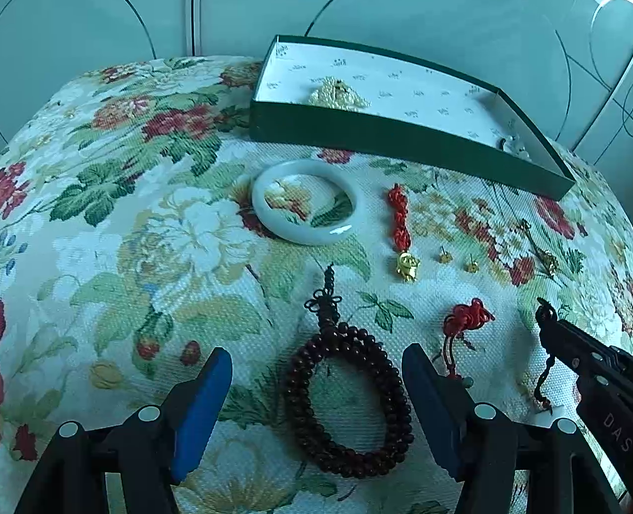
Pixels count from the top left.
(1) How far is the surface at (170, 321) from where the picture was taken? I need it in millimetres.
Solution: That's 135 millimetres.
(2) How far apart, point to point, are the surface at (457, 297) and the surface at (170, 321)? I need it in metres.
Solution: Roughly 0.160 metres in a straight line.
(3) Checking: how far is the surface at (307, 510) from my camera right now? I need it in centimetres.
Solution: It's 9.5 centimetres away.
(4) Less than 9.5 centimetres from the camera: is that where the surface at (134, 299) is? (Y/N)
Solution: N.
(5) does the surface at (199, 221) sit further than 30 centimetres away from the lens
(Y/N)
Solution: N.
